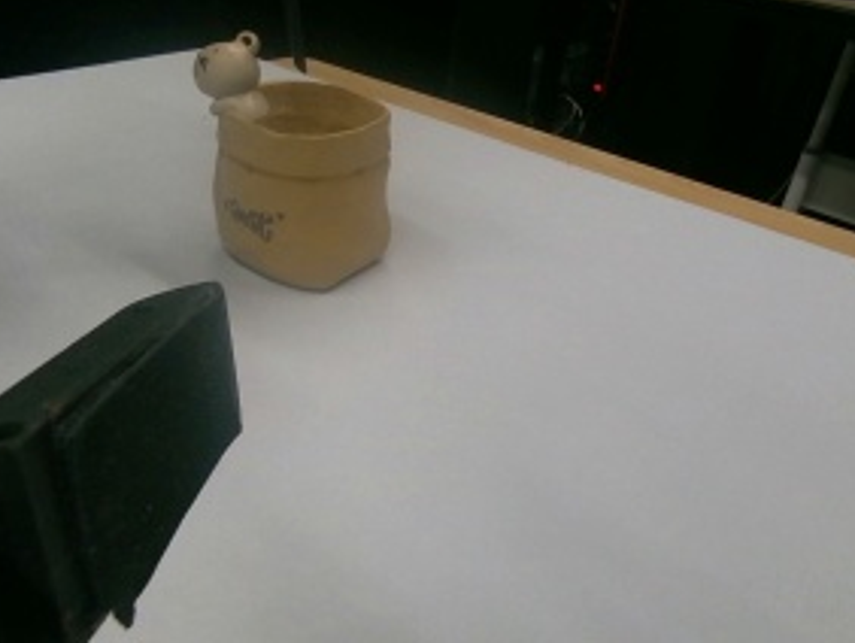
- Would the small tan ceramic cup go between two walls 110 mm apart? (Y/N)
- Y
